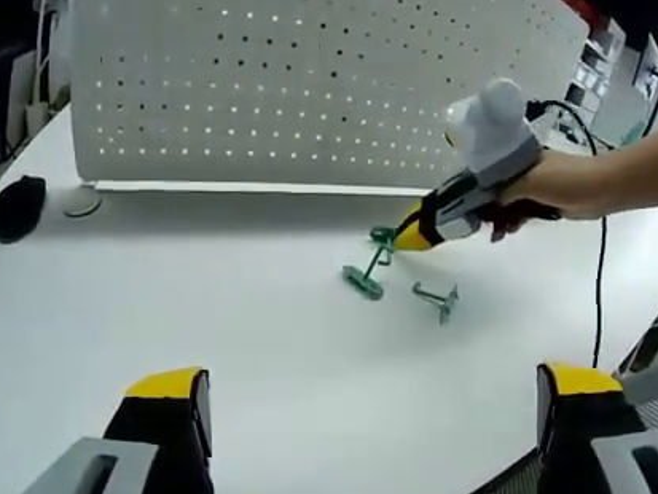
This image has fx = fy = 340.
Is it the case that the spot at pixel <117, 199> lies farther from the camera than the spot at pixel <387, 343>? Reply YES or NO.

YES

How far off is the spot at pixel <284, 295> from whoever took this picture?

29.0 centimeters

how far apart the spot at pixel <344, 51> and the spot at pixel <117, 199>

30.6 centimeters

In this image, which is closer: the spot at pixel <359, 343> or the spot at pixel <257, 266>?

The spot at pixel <359, 343>

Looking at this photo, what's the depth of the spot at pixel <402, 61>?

34.3 centimeters

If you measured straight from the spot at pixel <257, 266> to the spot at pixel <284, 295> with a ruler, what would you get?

4.1 centimeters

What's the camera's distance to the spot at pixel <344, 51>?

32.0 centimeters

